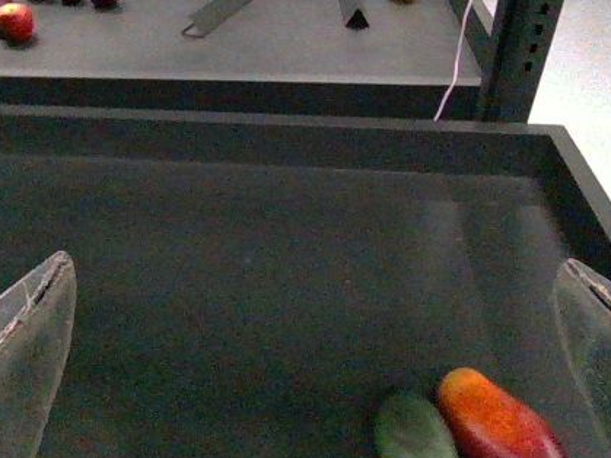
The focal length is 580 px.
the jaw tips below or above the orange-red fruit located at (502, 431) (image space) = above
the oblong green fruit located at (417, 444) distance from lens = 18 in
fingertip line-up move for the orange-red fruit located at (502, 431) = 7 in to the right, 14 in down
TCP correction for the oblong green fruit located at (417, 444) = 4 in to the right, 14 in down
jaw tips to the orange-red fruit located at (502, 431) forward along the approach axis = 8 in
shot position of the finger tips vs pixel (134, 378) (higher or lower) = higher
